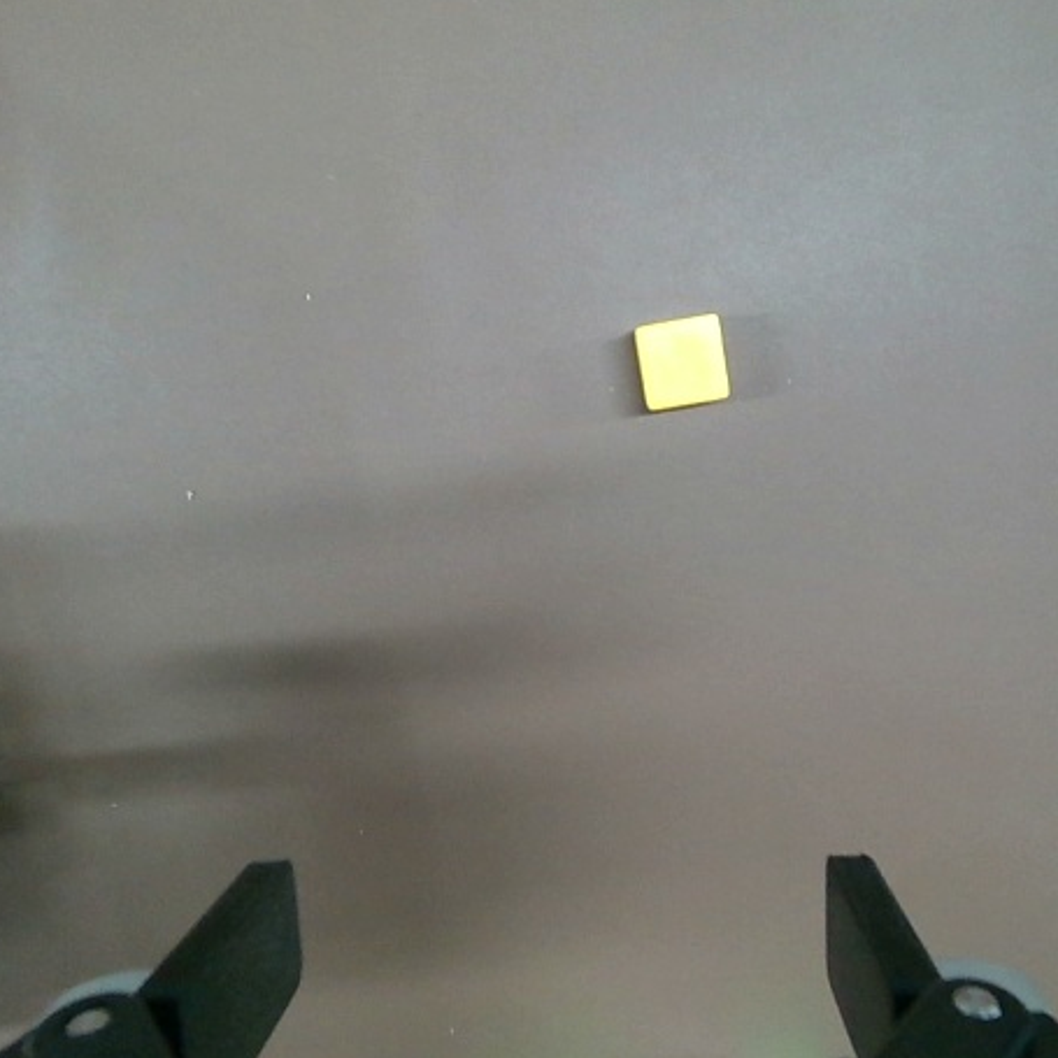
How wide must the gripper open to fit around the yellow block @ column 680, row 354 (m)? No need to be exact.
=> It measures about 0.05m.
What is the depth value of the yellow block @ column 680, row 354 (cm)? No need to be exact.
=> 53cm from the camera.
